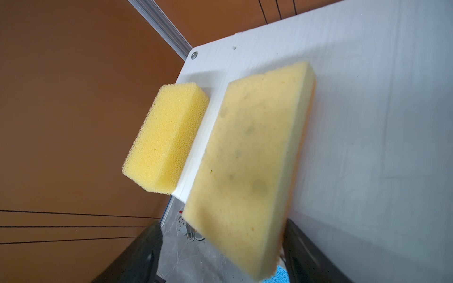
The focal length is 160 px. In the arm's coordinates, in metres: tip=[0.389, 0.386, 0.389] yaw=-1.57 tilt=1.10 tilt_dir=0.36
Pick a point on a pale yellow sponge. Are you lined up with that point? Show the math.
Pale yellow sponge: at (247, 166)
Where the gripper would land if it went straight down: (224, 227)
Offset right in the picture ≈ 0.020 m
Offset up in the picture ≈ 0.032 m
Picture right, in the arm's axes = (cos(yaw), sin(yaw)) = (cos(-1.57), sin(-1.57)) = (0.001, -1.000)
Picture up, in the arm's axes = (-sin(yaw), cos(yaw)) = (1.000, 0.001)
Move = offset right × picture right + offset up × picture up = 0.020 × (0.001, -1.000) + 0.032 × (1.000, 0.001) = (0.032, -0.020) m
Target = tip + move = (0.389, 0.386) + (0.032, -0.020) = (0.421, 0.366) m
Length of the move = √(0.032² + (-0.020)²) = 0.038 m
Lined up (within 0.02 m)? 0.038 ≥ 0.02, so no
